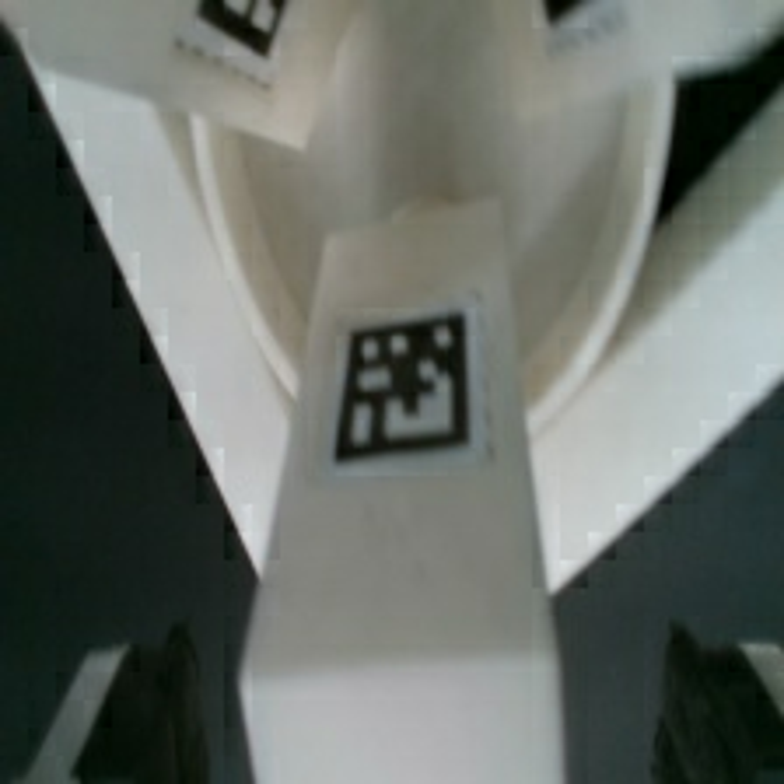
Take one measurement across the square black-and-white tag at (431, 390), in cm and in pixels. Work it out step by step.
True span ~ 2.2 cm
Opposite edges: (341, 390), (481, 390)
Span in pixels = 481 - 341 = 140 px
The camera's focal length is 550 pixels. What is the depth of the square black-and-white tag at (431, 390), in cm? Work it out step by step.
Depth = focal length * true span / span in pixels = 550 * 2.2 / 140 = 8.6 cm
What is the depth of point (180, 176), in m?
0.12
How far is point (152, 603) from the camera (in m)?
0.17
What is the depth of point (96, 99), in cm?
11.9
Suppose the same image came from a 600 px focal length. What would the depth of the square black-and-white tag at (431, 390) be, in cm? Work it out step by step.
Depth = focal length * true span / span in pixels = 600 * 2.2 / 140 = 9.4 cm
